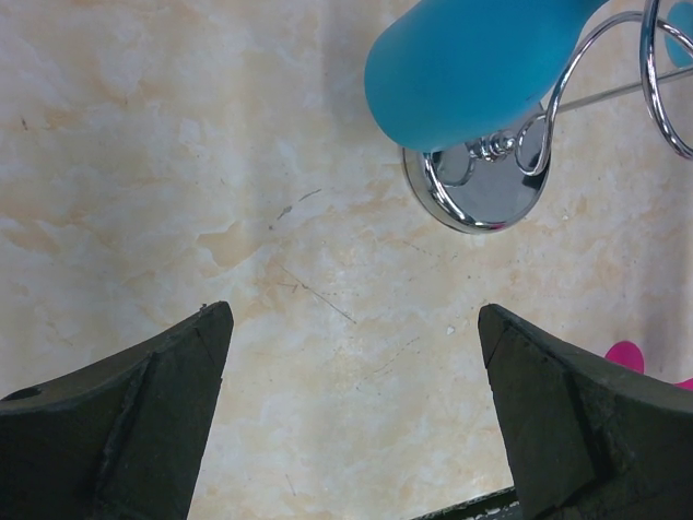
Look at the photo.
Point column 352, row 299 is farther from the camera than point column 155, row 18 by 65 mm.
In camera coordinates, point column 435, row 109 has a depth of 209 mm.
In terms of distance to the camera, between point column 353, row 435 and point column 203, row 296 the larger belongs to point column 353, row 435.
In camera coordinates, point column 49, row 474 has a depth of 64 mm.
Point column 377, row 157 is at a depth of 334 mm.
As the crow flies, point column 352, row 299 to point column 353, row 435 is 110 mm.
